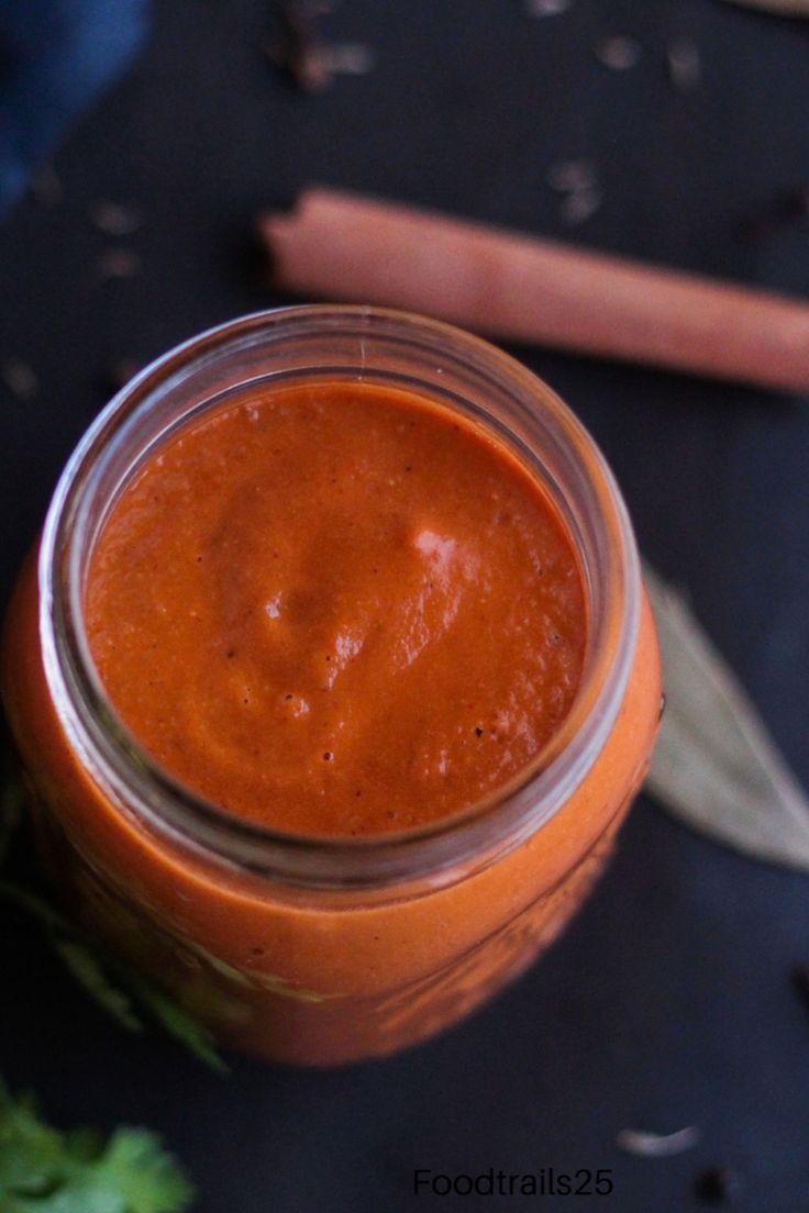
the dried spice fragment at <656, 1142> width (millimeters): 4
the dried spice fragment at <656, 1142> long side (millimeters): 12
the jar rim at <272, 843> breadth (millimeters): 66
